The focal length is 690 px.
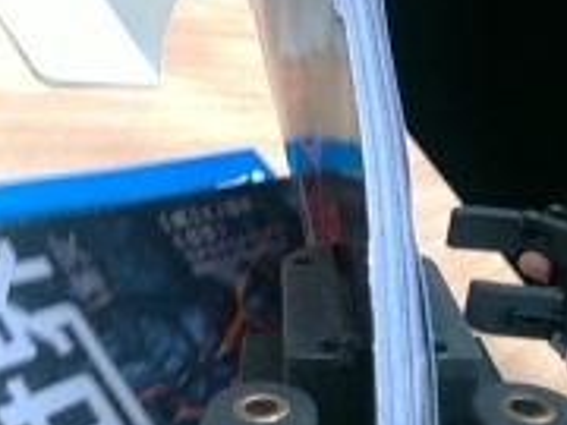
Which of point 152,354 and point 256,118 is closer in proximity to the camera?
point 152,354

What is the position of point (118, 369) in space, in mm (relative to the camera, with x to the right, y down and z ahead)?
(-50, 48, 205)

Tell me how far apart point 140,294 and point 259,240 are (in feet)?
0.245

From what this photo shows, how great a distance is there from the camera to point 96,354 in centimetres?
20.4

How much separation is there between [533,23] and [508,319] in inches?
40.48

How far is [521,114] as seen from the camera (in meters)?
1.217

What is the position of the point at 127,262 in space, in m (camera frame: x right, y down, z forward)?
(-0.054, 0.018, 0.237)

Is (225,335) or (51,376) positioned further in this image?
(225,335)

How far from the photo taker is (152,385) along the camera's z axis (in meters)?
0.209

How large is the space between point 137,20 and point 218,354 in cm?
26.1

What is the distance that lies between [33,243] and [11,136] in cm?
12.0

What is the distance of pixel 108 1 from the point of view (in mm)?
436

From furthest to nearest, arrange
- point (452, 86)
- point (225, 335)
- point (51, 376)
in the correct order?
point (452, 86), point (225, 335), point (51, 376)

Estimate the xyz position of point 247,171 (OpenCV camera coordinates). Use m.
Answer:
(-0.018, -0.020, 0.345)

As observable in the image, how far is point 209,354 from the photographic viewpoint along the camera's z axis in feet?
0.764

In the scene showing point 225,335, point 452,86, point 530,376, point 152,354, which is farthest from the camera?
point 452,86

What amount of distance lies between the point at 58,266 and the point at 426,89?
47.00 inches

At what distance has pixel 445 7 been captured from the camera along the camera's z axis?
1300 millimetres

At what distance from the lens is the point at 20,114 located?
0.328 m

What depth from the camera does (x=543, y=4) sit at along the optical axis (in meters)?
1.185

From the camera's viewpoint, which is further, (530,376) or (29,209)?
(530,376)

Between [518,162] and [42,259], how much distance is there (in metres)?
1.129

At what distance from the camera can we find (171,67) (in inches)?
17.49
